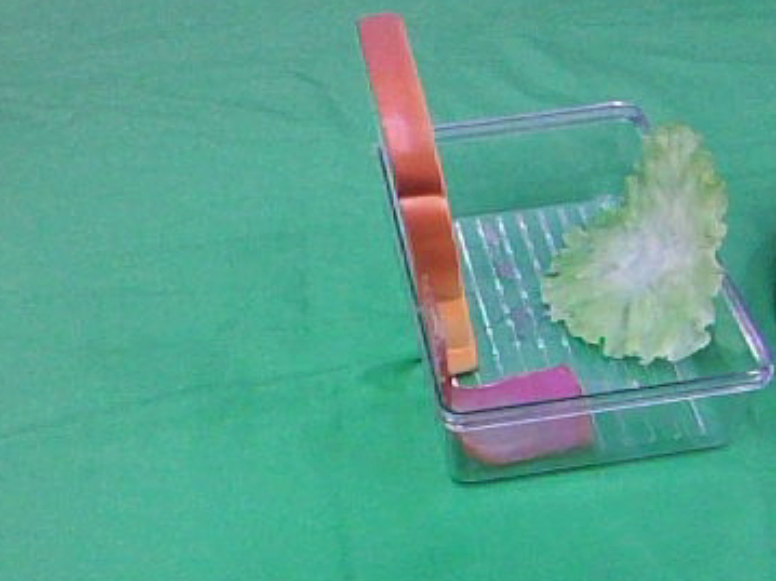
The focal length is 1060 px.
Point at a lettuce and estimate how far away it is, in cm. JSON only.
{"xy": [632, 281], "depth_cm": 50.2}
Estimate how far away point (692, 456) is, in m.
0.45
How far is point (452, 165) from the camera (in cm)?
53.8
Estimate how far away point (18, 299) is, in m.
0.53
